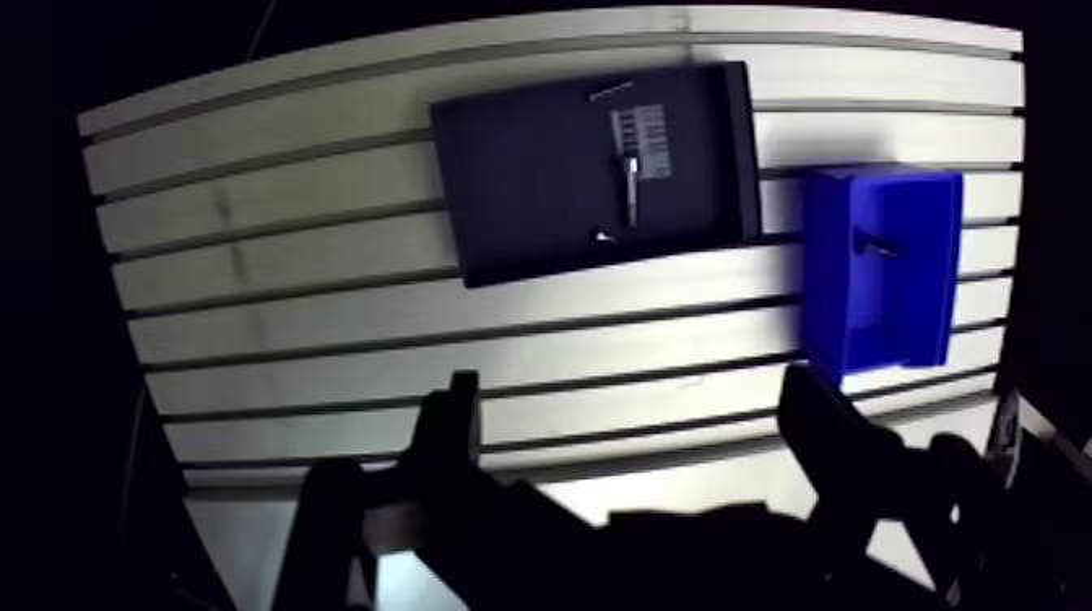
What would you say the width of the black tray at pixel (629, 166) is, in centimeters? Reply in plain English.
The black tray at pixel (629, 166): about 12.6 cm.

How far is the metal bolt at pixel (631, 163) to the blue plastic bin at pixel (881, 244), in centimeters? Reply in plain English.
It's about 21.9 cm.

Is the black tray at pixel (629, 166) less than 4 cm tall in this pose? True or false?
True.

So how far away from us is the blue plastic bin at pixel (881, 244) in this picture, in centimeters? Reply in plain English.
Somewhere near 43.2 cm.

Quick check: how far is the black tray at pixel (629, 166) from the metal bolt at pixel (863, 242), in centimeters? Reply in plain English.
It's about 19.9 cm.

